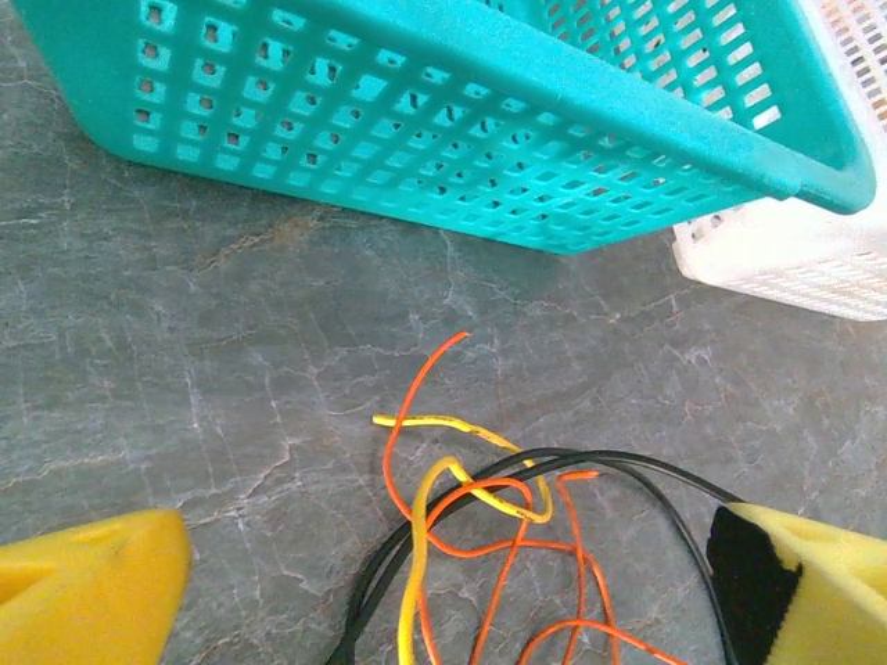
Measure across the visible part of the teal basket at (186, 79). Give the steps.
Actual size ≈ 23.7 cm
Edge pixels: (82, 126), (854, 126)
Size in pixels = 854 - 82 = 772 px
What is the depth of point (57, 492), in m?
0.126
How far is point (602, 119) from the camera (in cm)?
10.8
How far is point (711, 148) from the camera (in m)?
0.121
